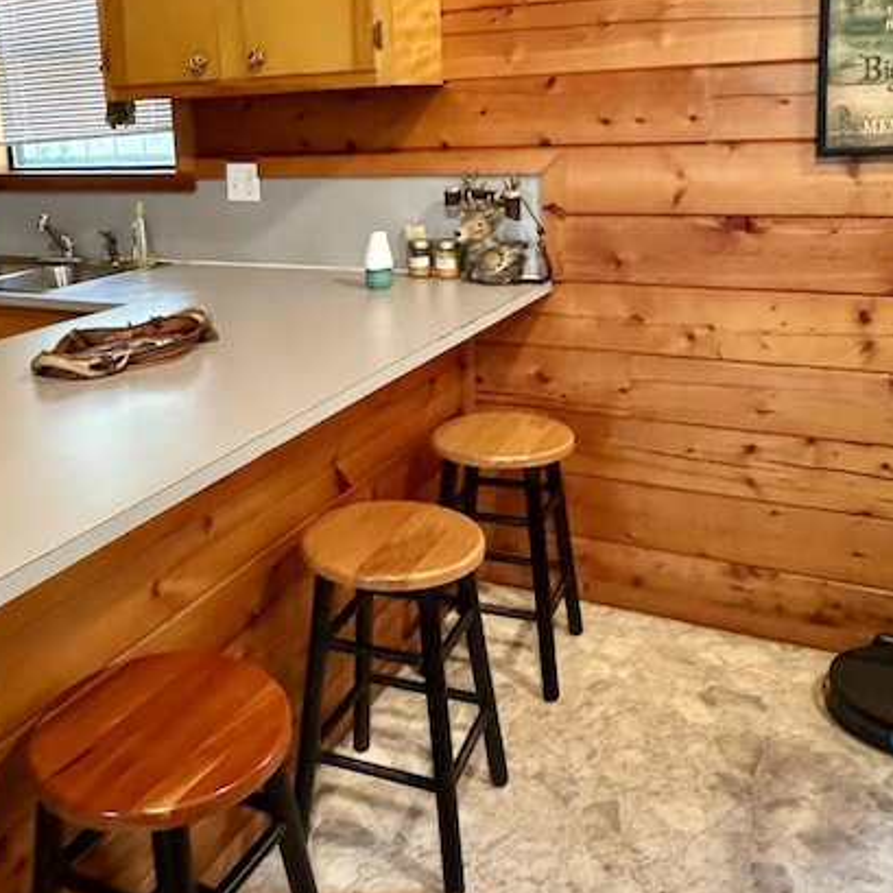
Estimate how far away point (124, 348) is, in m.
1.799
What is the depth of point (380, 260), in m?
2.459
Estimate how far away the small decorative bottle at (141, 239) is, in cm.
311.2
